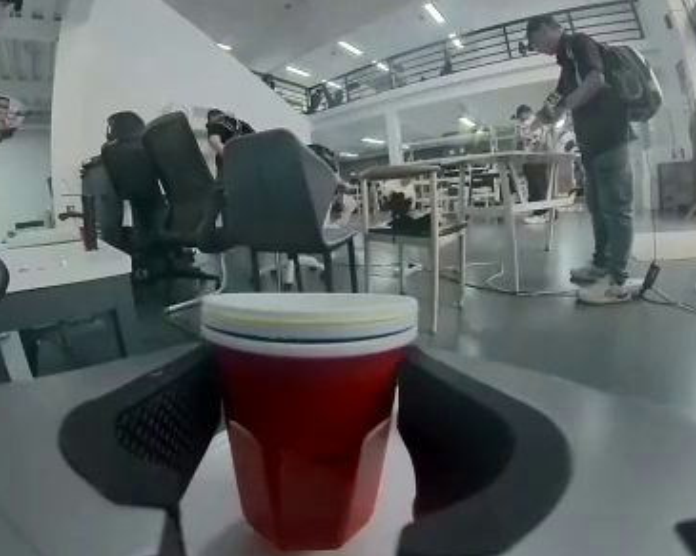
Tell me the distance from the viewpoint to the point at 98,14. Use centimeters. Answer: ~156.6 centimeters
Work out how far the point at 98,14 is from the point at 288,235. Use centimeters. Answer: ~372.4 centimeters
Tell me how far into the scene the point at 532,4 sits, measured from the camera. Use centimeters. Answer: ~334.7 centimeters
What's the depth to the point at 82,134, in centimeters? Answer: ~181.0 centimeters
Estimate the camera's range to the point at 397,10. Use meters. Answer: ~4.611 meters
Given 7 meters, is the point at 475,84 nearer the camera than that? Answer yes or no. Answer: yes
